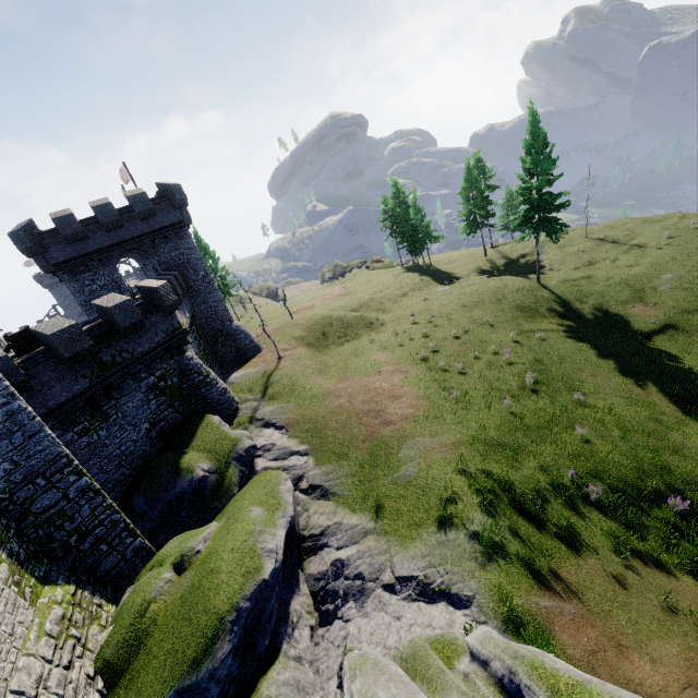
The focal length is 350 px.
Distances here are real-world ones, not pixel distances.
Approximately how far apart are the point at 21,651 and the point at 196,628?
4.28 metres

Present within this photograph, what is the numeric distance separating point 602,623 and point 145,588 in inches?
571

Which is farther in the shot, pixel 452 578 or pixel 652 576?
pixel 652 576

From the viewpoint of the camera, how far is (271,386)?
86.0 feet

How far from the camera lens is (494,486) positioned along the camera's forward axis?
13.8 metres

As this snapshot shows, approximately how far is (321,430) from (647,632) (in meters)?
15.2

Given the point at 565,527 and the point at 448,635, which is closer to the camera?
the point at 448,635

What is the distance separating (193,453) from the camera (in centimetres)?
1997

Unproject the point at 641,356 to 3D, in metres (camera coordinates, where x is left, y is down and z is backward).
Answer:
(-19.64, 0.48, -23.41)

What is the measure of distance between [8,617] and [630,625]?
1718cm

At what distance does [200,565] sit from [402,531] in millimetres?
7563

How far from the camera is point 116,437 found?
1930cm

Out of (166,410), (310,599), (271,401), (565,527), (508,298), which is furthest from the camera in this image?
(508,298)

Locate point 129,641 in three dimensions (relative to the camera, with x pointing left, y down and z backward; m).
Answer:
(6.89, 9.18, -10.95)

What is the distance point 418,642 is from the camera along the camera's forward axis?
6.41 m

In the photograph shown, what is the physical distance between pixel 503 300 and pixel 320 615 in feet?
96.2

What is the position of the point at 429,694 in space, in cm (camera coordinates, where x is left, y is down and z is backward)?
(-122, 524, -530)

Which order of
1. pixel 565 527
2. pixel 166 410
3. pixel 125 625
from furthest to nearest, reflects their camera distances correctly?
pixel 166 410
pixel 565 527
pixel 125 625

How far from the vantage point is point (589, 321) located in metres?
28.2

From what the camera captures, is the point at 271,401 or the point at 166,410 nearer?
the point at 166,410

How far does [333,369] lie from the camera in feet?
92.8

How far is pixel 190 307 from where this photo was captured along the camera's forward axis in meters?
28.8

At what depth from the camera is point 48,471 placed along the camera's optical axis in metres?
12.6
